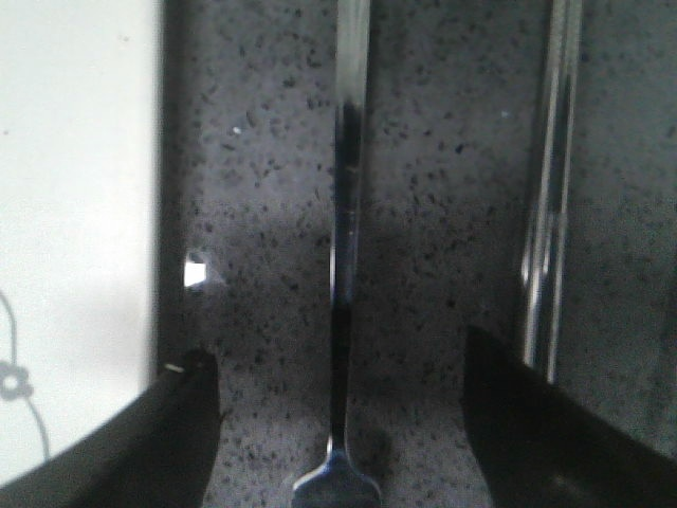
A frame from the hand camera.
For a straight-on approach to the fork located at (344, 212), shift the end effector 0.1 centimeters left and 2.9 centimeters up.
For a straight-on approach to the metal chopsticks located at (550, 212), shift the end effector 5.5 centimeters right and 2.9 centimeters up.
In the pointing direction, the distance still to close between the jaws and the metal chopsticks located at (550, 212) is 3.8 centimeters.
